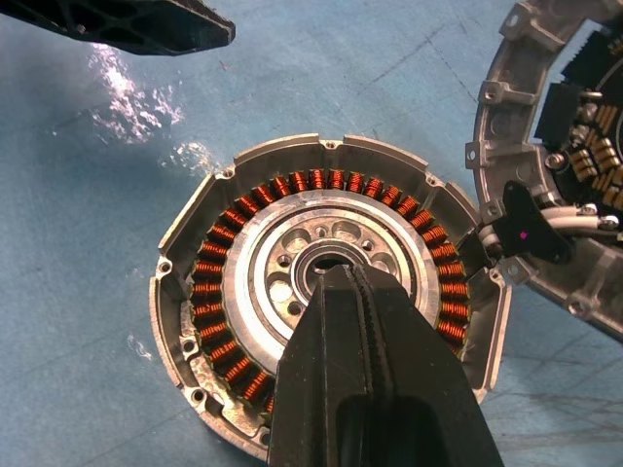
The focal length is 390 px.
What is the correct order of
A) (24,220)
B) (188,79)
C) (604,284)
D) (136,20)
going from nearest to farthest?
1. (604,284)
2. (136,20)
3. (24,220)
4. (188,79)

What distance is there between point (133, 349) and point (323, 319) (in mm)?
85

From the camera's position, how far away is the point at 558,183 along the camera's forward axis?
10.0cm

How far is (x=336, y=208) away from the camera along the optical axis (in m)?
0.121

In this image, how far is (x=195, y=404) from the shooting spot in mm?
97

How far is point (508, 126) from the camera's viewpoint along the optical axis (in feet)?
0.352

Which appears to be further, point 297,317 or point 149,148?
point 149,148

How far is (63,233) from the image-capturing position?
0.145 meters

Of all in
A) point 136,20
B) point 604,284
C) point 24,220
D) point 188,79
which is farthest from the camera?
point 188,79

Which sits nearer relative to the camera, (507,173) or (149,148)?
(507,173)

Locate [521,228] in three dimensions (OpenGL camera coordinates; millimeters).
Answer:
(57, 2, -104)

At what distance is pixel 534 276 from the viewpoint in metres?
0.104

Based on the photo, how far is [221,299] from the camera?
0.363 ft

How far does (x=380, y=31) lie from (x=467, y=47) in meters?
0.047

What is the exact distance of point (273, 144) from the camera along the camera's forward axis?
0.397 ft

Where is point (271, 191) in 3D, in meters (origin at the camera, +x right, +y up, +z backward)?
(-0.013, 0.015, -0.125)

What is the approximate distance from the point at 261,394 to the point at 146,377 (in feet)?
0.148

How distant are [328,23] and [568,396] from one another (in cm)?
20.3

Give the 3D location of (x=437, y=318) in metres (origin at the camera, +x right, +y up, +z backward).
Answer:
(0.035, -0.023, -0.107)

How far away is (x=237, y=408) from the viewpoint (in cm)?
10.0

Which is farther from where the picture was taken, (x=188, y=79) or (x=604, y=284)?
(x=188, y=79)

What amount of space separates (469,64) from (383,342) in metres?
0.182

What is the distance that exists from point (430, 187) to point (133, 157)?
4.80 inches
